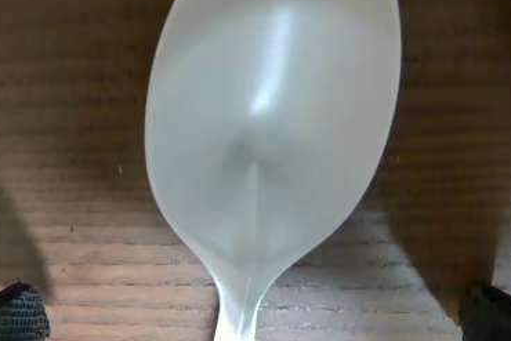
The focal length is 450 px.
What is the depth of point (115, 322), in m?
0.104
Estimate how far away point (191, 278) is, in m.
0.097
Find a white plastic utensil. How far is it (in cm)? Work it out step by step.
Pixel: (274, 82)
Edge pixels: (146, 132), (377, 161)
Apparent size = sqrt((377 - 146)^2 + (161 - 132)^2) = 233 px
Actual size ≈ 4.1 cm
Depth = focal length * actual size / apparent size = 450 * 4.1 / 233 = 7.9 cm
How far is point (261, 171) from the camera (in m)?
0.081
